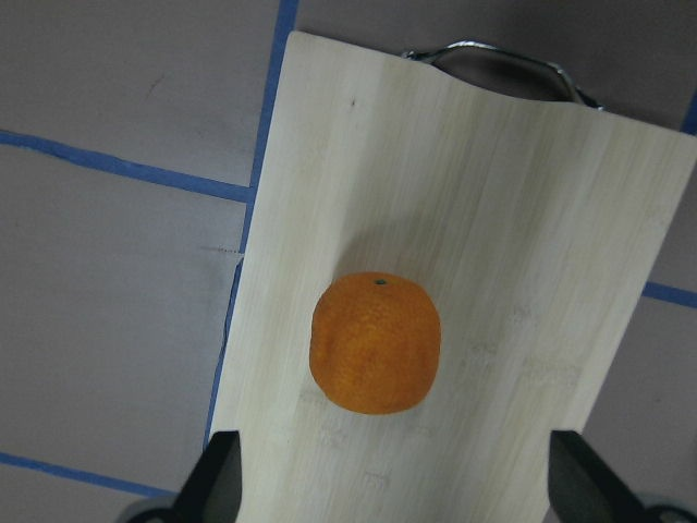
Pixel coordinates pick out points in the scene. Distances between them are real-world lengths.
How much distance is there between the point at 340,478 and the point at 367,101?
0.252 m

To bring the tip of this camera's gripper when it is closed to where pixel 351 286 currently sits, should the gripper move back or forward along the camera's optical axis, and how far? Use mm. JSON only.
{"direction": "forward", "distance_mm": 110}

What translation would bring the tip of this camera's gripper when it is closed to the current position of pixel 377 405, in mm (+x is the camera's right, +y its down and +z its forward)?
(1, 15, 99)

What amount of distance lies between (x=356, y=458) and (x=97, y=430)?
0.189 metres

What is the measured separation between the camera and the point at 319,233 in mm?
305

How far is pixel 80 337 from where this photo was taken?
0.345m

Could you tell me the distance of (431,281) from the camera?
1.021 ft

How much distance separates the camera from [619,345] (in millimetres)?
331

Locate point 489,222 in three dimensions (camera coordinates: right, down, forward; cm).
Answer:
(8.2, -2.4, 30.0)

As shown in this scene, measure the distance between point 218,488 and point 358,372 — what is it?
0.133 meters

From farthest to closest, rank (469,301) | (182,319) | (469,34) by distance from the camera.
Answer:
(182,319) > (469,301) > (469,34)

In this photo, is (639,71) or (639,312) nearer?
(639,71)

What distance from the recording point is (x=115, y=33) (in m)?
0.290

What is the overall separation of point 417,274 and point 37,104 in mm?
251

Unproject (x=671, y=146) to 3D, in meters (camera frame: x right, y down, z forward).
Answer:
(0.182, -0.067, 0.286)

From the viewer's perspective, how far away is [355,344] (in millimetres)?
250

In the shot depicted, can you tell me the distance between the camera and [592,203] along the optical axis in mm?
296

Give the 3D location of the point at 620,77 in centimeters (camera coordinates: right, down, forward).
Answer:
(15.3, -10.6, 28.7)

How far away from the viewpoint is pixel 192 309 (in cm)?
33.6

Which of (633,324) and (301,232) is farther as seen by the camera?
(633,324)

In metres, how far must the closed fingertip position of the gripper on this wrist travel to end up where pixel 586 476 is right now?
0.059

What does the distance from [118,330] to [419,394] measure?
210 mm

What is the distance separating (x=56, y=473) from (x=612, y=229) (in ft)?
1.390

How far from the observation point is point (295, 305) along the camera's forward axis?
31.8 centimetres

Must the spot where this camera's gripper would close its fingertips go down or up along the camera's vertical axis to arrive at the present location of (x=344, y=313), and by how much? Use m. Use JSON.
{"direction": "up", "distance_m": 0.032}

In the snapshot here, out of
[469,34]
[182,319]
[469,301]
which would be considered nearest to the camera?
[469,34]

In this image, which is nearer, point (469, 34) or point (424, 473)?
point (469, 34)
